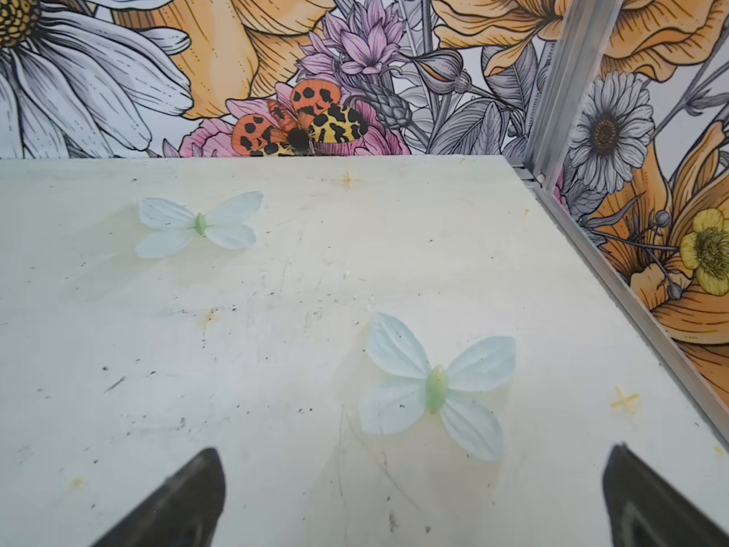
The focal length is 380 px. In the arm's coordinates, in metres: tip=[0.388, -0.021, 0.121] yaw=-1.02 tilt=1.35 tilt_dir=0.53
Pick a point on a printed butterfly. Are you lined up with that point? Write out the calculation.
Printed butterfly: at (435, 386)
Going straight down, the gripper lands: below the picture
Gap right in the picture ~ 0.027 m
Gap up in the picture ~ 0.094 m
Picture right, in the arm's axes = (cos(yaw), sin(yaw)) = (cos(-1.02), sin(-1.02)) = (0.523, -0.852)
Picture up, in the arm's axes = (-sin(yaw), cos(yaw)) = (0.852, 0.523)
Move = gap right * picture right + gap up * picture up = 0.027 * (0.523, -0.852) + 0.094 * (0.852, 0.523) = (0.094, 0.026) m
New position = tip + move = (0.388, -0.021) + (0.094, 0.026) = (0.482, 0.005) m
Length of the move = sqrt(0.094**2 + 0.026**2) = 0.098 m
Lined up (within 0.02 m)? 0.098 >= 0.02, so no
